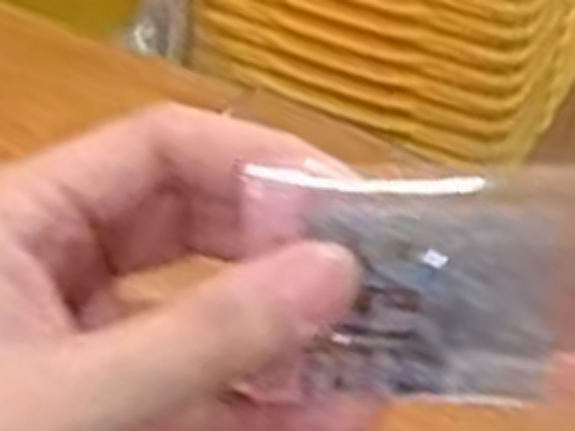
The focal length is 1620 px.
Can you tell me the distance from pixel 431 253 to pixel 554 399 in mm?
417

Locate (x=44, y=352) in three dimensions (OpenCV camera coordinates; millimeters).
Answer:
(-41, 23, 273)

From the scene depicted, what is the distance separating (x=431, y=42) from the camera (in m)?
1.416

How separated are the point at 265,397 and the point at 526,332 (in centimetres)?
4.9

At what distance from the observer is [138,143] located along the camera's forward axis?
0.296m

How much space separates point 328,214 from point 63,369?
2.16 inches

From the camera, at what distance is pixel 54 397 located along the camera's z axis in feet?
0.891

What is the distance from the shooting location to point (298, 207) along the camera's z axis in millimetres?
290

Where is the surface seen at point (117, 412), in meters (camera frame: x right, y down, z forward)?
(-0.029, 0.034, 0.274)

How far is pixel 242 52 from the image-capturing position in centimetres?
146.0

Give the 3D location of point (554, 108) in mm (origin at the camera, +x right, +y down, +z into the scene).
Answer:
(252, -100, 1567)

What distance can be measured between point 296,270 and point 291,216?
0.41 inches

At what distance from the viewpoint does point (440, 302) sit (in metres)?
0.291

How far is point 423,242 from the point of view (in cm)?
28.9

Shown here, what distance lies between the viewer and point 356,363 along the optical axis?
0.298 metres

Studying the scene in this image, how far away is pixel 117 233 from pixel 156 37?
1.092 meters

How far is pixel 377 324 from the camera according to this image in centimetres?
29.3
